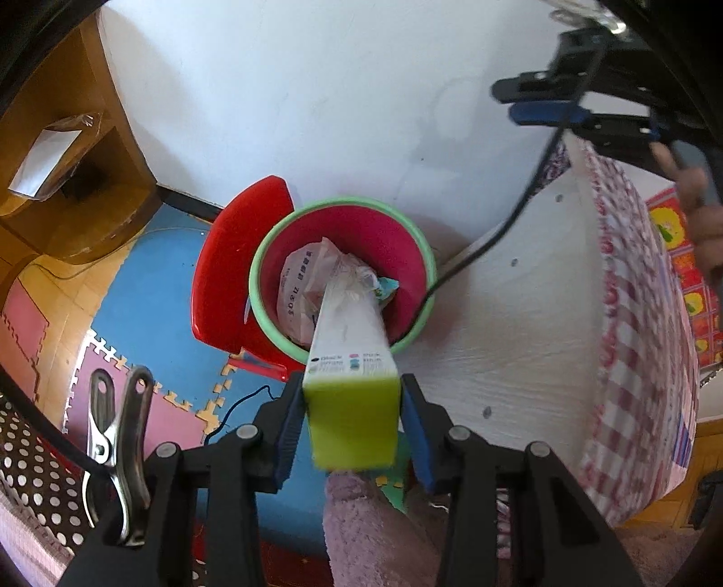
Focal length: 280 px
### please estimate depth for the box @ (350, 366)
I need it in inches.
4.4in

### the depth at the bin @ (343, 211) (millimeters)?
403mm

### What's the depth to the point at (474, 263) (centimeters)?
42.6cm

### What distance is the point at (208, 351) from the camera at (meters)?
0.736m

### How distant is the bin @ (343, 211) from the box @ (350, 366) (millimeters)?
337mm

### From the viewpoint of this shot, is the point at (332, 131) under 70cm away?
Yep

